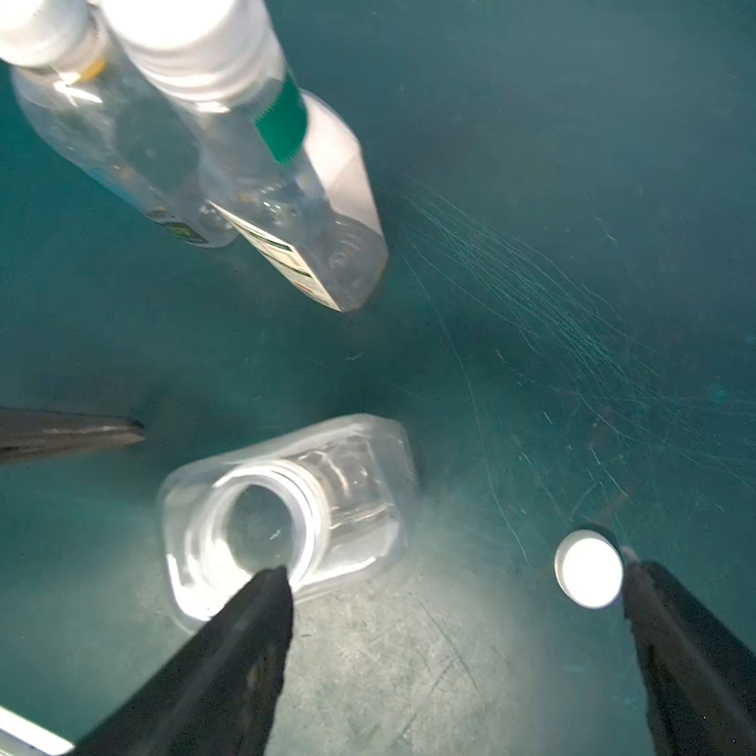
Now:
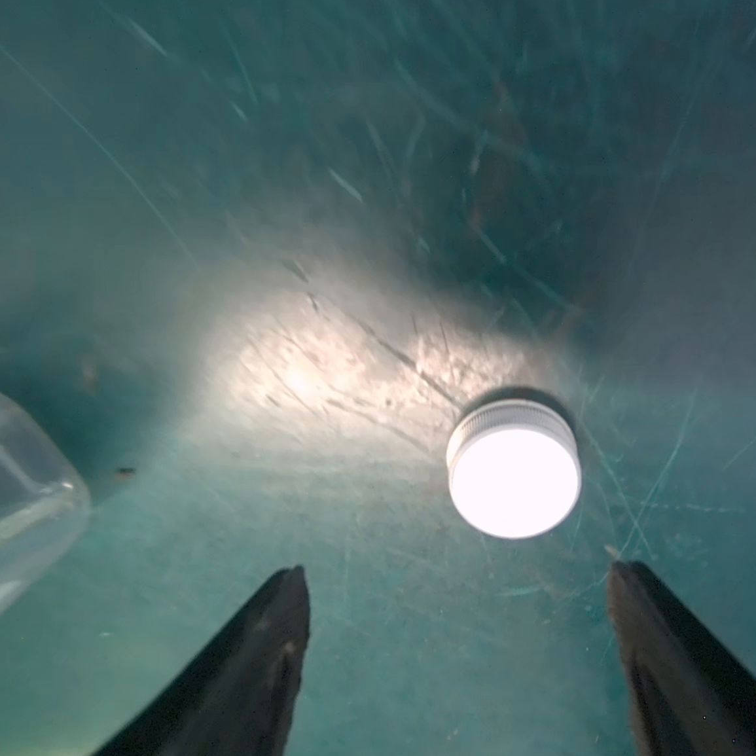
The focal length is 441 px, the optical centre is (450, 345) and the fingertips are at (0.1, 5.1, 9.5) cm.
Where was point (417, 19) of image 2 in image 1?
[585, 376]
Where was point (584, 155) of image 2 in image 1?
[634, 434]
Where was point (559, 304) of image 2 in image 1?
[618, 489]
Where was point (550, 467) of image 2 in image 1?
[606, 565]
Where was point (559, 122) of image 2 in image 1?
[626, 420]
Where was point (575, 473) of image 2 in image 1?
[620, 574]
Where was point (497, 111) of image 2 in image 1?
[605, 410]
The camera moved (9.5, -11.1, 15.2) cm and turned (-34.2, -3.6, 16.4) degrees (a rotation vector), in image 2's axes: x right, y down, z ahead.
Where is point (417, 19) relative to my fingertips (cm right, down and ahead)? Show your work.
Match in image 1: (585, 376)
Lens distortion: small
With the camera's turn undone = (585, 376) rotated by (34.2, 3.6, -16.4) degrees = (605, 32)
Disparity in x = 605 - 417 = 188 px
Pixels from centre = 605 - 450 = 155 px
Depth = (focal length * move right - pixels from centre * move ahead) / disparity = (441 * 9.5 - 155 * 15.2) / 188 = (4189.5 - 2356) / 188 = 1833.5 / 188 = 9.8 cm
Right of the camera ≈ -0.7 cm
Down from the camera ≈ -6.7 cm
From the fingertips = (right, down, depth) - fingertips = (-0.7, -6.7, 9.8) - (0.1, 5.1, 9.5) = (-0.8, -11.8, 0.3) cm
Would closing now pinch that exact spot? no
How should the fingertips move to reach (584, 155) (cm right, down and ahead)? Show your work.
Match in image 1: (634, 434)
Lens distortion: small
With the camera's turn undone = (634, 434) rotated by (34.2, 3.6, -16.4) degrees = (668, 90)
Disparity in x = 668 - 584 = 84 px
Pixels from centre = 668 - 450 = 218 px
Depth = (focal length * move right - pixels from centre * move ahead) / disparity = (441 * 9.5 - 218 * 15.2) / 84 = (4189.5 - 3313.6) / 84 = 875.9 / 84 = 10.4 cm
Right of the camera ≈ 3.2 cm
Down from the camera ≈ -4.2 cm
From the fingertips = (right, down, depth) - fingertips = (3.2, -4.2, 10.4) - (0.1, 5.1, 9.5) = (3.1, -9.3, 0.9) cm
Would closing now pinch that exact spot? no
